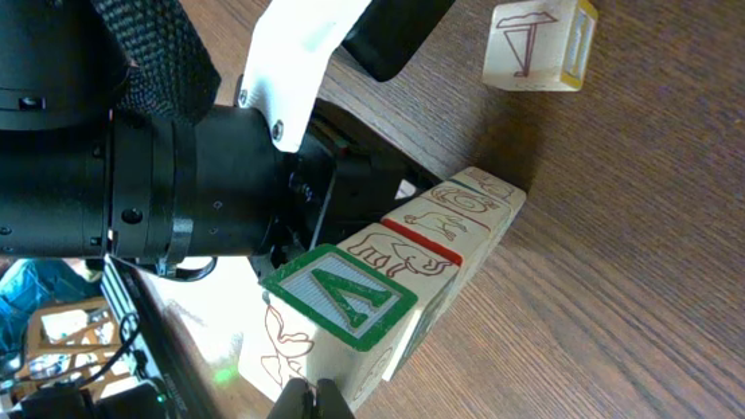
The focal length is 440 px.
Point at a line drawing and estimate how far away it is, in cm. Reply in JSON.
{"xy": [519, 26], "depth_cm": 16.7}
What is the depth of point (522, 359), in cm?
21.2
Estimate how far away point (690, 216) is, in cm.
16.1
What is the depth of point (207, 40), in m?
0.37
